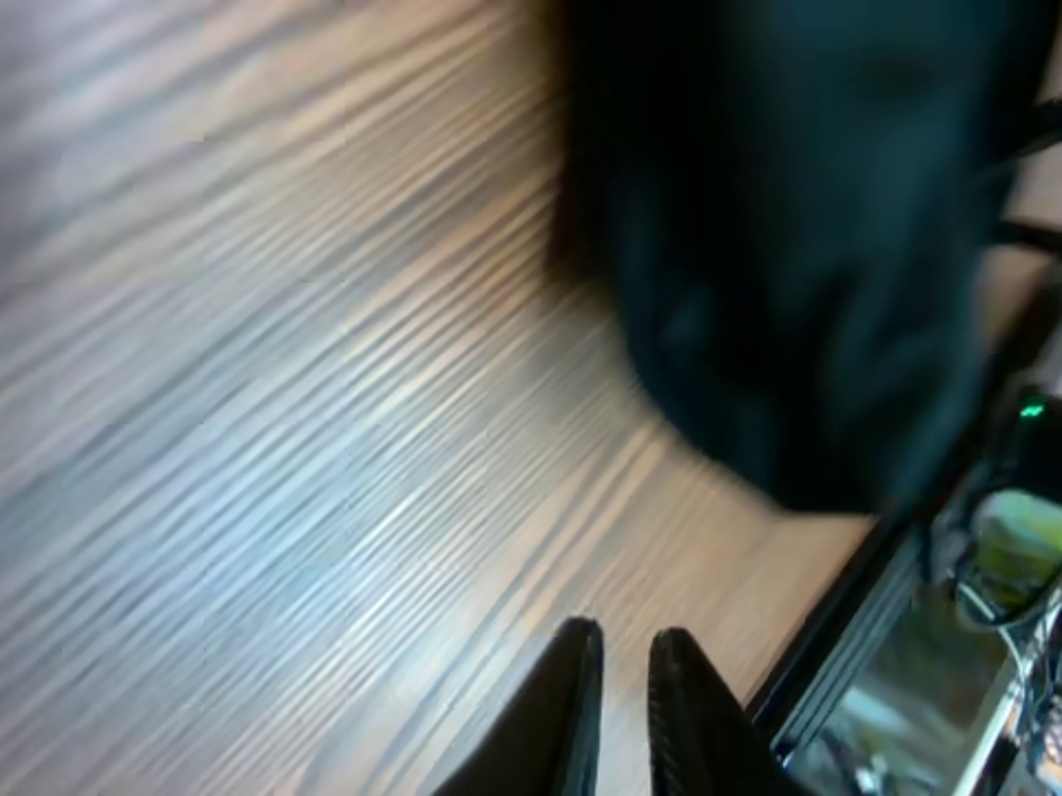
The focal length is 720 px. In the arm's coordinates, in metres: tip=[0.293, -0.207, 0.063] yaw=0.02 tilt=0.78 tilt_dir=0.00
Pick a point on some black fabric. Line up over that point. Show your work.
Black fabric: pixel (793, 124)
Going straight down, the gripper lands at: (363, 446)
Error right in the image ≈ 0.089 m
Error up in the image ≈ 0.057 m
Image right, in the arm's axes = (cos(yaw), sin(yaw)) = (cos(0.02), sin(0.02)) = (1.000, 0.020)
Image up, in the arm's axes = (-sin(yaw), cos(yaw)) = (-0.020, 1.000)
Move = error right × image right + error up × image up = 0.089 × (1.000, 0.020) + 0.057 × (-0.020, 1.000) = (0.088, 0.059) m
Target = tip + move = (0.293, -0.207) + (0.088, 0.059) = (0.381, -0.148) m
Length of the move = √(0.088² + 0.059²) = 0.106 m
Lined up before moving (within 0.02 m)? 0.106 ≥ 0.02, so no
